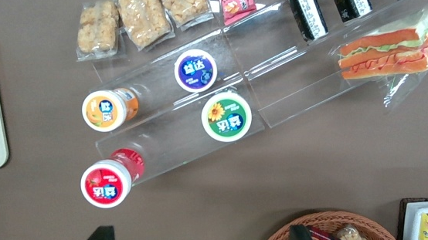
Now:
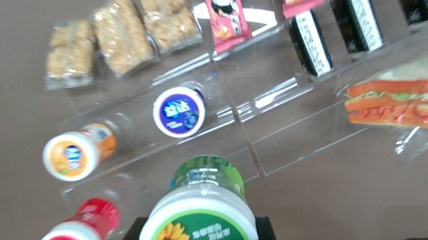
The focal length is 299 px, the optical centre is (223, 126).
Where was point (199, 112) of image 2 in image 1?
[213, 69]
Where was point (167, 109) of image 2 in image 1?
[186, 67]
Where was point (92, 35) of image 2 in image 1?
[116, 13]
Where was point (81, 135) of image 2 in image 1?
[112, 92]
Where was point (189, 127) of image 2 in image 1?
[204, 83]
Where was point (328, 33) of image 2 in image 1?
[326, 8]
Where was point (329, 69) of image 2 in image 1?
[324, 33]
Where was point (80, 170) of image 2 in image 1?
[112, 122]
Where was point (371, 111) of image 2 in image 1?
[360, 66]
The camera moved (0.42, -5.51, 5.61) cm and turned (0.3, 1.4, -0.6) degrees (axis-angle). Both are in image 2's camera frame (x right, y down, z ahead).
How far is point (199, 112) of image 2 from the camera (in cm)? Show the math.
In image 1: (213, 69)
Lens distortion: small
Without the rotation = (213, 69) rotated by (-0.3, -1.4, 0.6) degrees = (206, 70)
Shift in y = 70 - 112 = -42 px
Pixels from centre = 70 - 126 = -56 px
Depth = (focal length * move down - pixels from centre * move ahead) / shift = (299 * (-5.51) - (-56) * 5.61) / (-42) = (-1647.49 - (-314.16)) / (-42) = -1333.33 / (-42) = 31.7 cm
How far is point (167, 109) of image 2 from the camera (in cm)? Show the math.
In image 1: (186, 67)
Lens distortion: small
Without the rotation = (186, 67) rotated by (-0.3, -1.4, 0.6) degrees = (179, 68)
Shift in y = 68 - 109 = -41 px
Pixels from centre = 68 - 126 = -58 px
Depth = (focal length * move down - pixels from centre * move ahead) / shift = (299 * (-5.51) - (-58) * 5.61) / (-41) = (-1647.49 - (-325.38)) / (-41) = -1322.11 / (-41) = 32.2 cm
